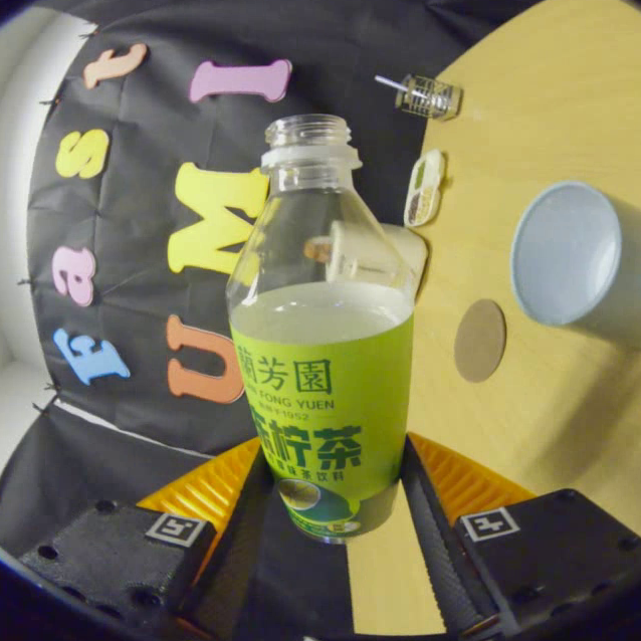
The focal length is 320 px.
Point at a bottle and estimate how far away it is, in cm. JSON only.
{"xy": [322, 284], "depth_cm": 8.8}
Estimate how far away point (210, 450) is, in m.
1.02
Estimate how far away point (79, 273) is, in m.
0.82
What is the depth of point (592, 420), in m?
0.15
